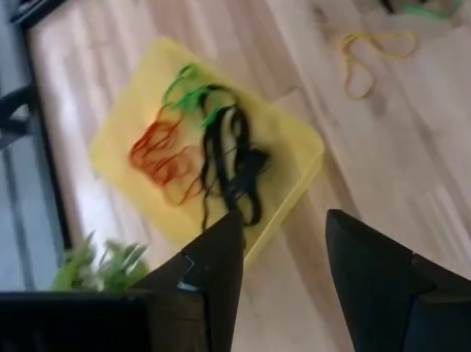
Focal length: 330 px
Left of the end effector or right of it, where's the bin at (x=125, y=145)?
left

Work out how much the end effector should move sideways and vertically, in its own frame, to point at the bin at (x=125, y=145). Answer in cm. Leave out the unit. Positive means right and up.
-20.8, -7.6

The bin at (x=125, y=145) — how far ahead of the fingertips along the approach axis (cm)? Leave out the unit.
36.7

